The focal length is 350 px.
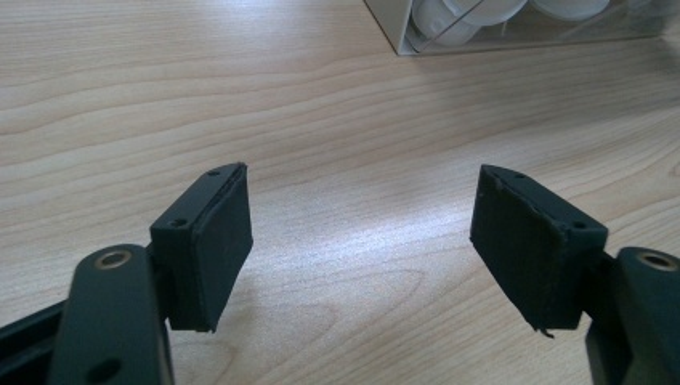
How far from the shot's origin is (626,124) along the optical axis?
0.22 m

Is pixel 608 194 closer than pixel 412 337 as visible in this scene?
No

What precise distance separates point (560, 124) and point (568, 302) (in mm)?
169

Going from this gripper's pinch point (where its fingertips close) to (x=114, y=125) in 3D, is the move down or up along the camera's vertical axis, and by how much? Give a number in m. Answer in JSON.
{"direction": "up", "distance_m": 0.024}

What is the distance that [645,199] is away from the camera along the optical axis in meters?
0.19

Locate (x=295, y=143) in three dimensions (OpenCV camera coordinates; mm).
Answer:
(-21, -23, 164)

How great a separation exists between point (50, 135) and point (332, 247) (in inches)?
4.94

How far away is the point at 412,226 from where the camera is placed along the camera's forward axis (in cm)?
15.2

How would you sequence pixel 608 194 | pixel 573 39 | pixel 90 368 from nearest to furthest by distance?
1. pixel 90 368
2. pixel 608 194
3. pixel 573 39

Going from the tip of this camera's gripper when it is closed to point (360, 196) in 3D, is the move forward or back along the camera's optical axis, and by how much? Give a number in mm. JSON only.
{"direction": "forward", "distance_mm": 47}

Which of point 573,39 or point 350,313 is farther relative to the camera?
point 573,39

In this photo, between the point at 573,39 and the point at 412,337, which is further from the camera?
the point at 573,39

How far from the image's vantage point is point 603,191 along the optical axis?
185 mm

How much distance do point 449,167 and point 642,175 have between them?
0.12 m

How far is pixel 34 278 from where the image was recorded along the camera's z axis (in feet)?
0.38

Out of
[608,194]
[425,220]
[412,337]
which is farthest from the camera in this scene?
[608,194]

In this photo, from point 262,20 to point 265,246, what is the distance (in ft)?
0.47

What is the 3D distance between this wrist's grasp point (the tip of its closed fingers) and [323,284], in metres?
0.05

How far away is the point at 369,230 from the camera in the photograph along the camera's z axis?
0.484 feet

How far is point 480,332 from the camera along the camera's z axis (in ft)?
0.44

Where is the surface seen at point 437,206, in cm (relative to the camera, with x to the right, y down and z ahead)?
(4.5, 0.6, 16.0)

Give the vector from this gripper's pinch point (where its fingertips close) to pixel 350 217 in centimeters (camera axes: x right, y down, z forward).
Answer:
(0.0, 1.5, 4.1)

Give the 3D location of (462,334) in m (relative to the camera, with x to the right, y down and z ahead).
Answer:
(0.047, 0.054, 0.132)

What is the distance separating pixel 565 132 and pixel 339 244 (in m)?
0.16

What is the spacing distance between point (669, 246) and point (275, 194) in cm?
19.6

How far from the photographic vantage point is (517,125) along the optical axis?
0.657 feet

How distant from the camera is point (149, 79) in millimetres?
167
